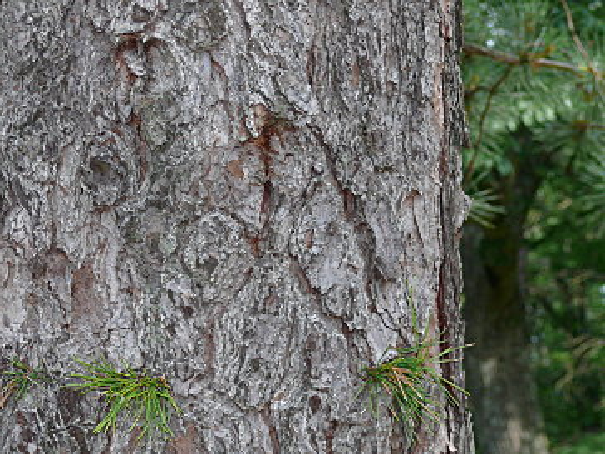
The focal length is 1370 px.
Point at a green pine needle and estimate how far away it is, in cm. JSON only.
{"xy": [128, 398], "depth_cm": 107.3}
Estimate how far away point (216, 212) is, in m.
1.083
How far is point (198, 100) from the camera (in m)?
1.080
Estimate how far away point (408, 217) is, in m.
1.126
